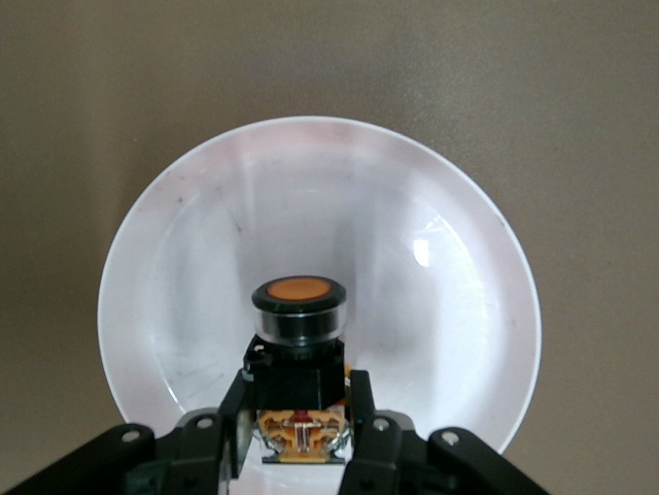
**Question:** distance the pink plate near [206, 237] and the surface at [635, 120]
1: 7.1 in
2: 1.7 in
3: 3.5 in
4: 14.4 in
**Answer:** 1

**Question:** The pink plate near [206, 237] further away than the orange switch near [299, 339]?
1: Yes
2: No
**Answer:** 1

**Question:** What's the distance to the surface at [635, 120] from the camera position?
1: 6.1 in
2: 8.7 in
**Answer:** 1

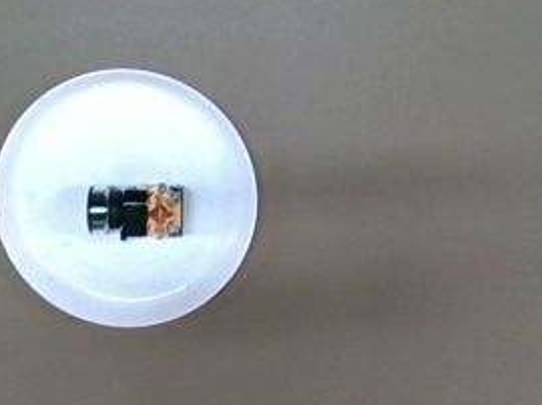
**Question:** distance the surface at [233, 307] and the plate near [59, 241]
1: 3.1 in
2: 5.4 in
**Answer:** 2

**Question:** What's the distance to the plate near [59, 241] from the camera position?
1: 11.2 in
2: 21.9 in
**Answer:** 2

